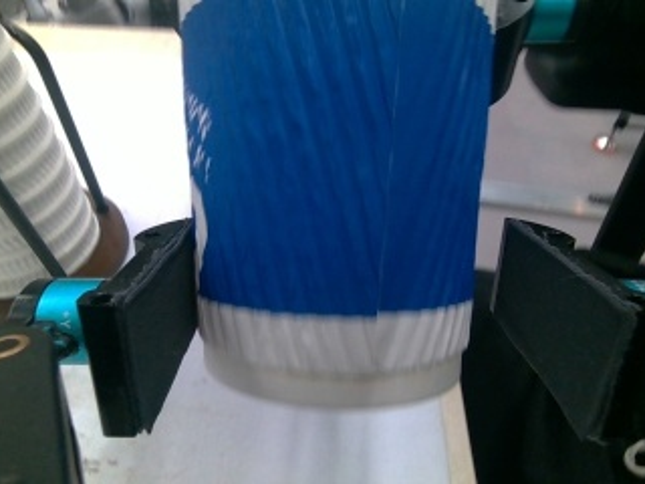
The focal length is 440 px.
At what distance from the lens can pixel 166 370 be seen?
81 millimetres

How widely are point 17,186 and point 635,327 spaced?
23.1 cm

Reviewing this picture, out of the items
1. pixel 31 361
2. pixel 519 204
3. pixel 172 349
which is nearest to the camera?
pixel 31 361

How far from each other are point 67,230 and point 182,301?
0.184 meters

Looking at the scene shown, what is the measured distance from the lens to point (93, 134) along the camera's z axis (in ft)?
1.172

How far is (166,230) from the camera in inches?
3.65

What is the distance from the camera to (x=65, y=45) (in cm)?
47.4

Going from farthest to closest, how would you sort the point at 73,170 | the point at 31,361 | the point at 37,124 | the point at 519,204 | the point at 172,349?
the point at 519,204 → the point at 73,170 → the point at 37,124 → the point at 172,349 → the point at 31,361

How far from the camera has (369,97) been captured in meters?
0.071

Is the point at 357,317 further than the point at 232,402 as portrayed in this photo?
No

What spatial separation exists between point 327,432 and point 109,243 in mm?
170

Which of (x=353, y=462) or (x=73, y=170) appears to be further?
(x=73, y=170)

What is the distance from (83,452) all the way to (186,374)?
56mm

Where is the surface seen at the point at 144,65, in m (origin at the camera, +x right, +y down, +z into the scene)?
(-0.184, -0.182, 0.442)

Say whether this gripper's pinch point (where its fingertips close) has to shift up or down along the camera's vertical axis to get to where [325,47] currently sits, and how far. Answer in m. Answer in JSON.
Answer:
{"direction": "up", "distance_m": 0.037}

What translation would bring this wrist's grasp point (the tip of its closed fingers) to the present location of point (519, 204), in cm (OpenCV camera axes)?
(57.5, -11.7, 120.1)

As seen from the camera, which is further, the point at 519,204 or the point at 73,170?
the point at 519,204

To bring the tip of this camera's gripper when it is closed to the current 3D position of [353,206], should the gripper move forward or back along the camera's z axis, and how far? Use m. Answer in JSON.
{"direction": "back", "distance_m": 0.027}

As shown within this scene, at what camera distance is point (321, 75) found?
70mm

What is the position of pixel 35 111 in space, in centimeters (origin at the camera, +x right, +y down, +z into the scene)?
(-13.5, -6.1, 19.8)

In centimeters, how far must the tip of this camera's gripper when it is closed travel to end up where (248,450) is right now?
13.2

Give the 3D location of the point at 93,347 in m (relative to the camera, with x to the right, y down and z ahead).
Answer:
(-0.036, 0.017, 0.067)

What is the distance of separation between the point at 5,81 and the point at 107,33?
1.273ft

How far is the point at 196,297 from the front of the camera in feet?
0.303

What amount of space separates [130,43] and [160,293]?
0.503 meters

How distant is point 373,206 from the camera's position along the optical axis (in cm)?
8.6

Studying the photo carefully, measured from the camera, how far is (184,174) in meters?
0.328
